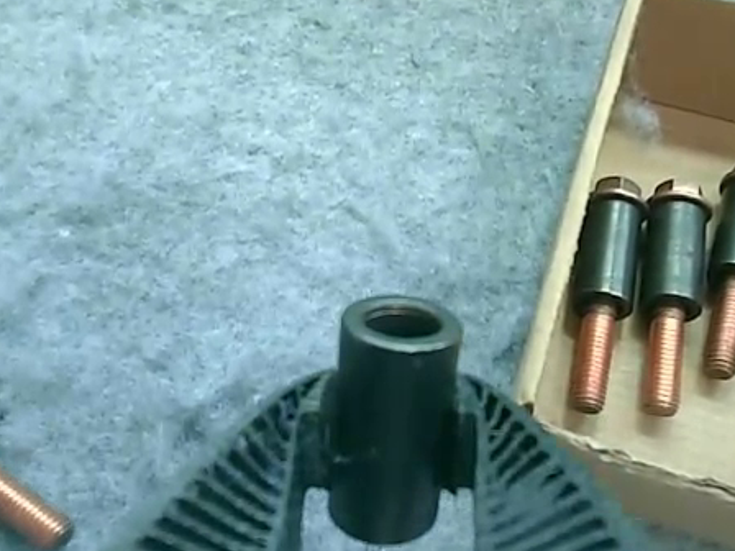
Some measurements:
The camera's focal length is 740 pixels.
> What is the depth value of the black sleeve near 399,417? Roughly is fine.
about 12 cm
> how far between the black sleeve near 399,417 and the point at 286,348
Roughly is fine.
about 11 cm
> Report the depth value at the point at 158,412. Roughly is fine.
about 21 cm
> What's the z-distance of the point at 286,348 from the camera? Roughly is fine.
about 22 cm
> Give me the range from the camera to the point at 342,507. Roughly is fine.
about 12 cm
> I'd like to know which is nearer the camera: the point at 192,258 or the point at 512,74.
the point at 192,258
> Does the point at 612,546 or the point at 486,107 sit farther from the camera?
the point at 486,107
